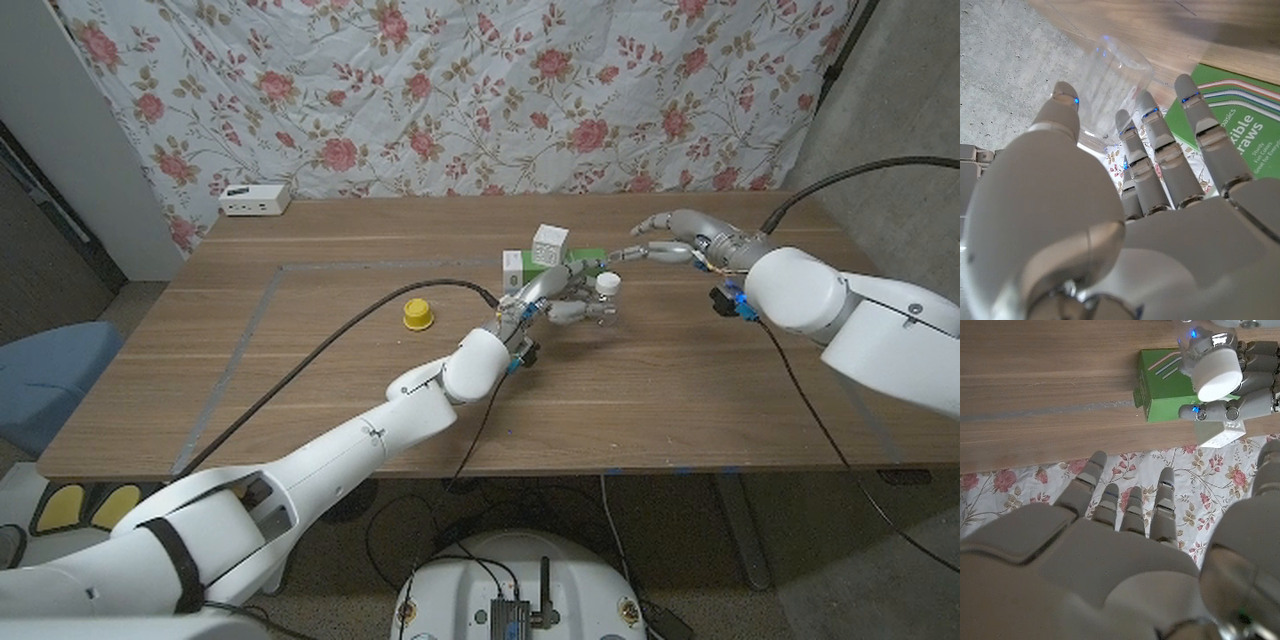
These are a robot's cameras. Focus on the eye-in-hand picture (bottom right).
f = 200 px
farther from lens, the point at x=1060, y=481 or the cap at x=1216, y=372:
point at x=1060, y=481
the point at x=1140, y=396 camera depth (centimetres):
31.3
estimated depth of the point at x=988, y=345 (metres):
0.266
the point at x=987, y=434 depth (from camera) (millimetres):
442
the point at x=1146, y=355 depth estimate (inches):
11.1
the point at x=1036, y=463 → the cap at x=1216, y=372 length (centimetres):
56.0
